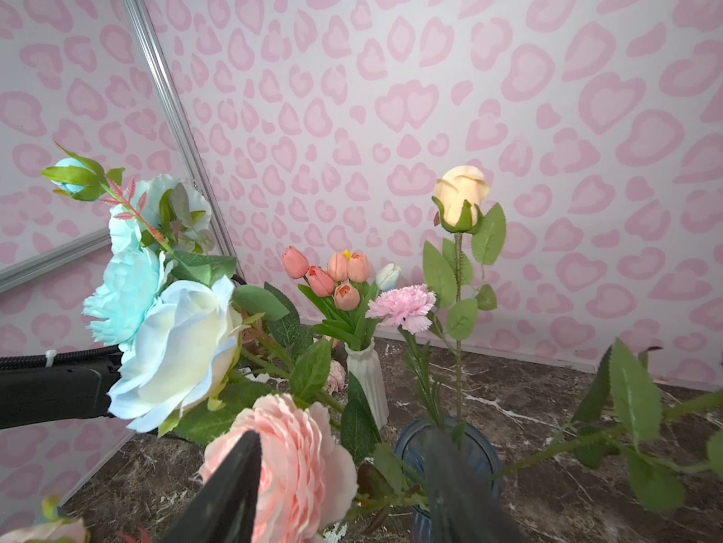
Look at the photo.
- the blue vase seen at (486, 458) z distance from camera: 12.1 in
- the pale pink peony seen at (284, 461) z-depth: 5.3 in
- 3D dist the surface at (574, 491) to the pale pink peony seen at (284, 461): 20.6 in
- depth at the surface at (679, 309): 22.0 in
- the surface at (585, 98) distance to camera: 19.0 in
